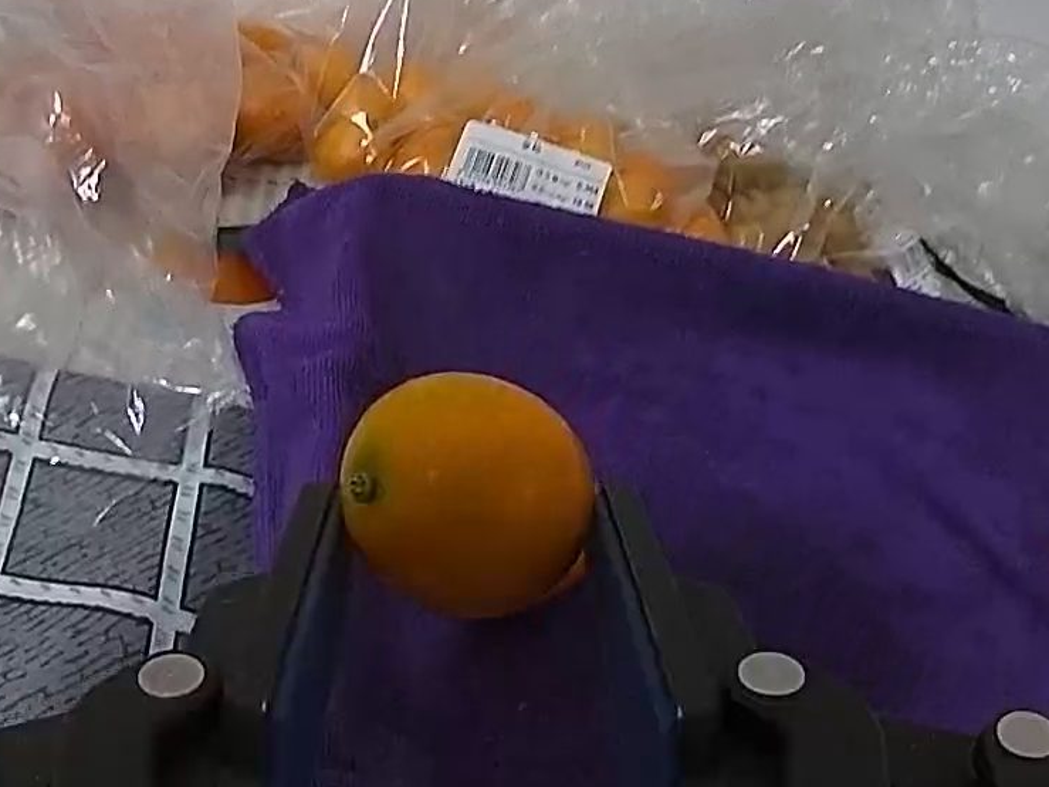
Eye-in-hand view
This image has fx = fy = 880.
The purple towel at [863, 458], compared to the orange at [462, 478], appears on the right side in the image.
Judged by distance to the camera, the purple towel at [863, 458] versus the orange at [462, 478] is farther.
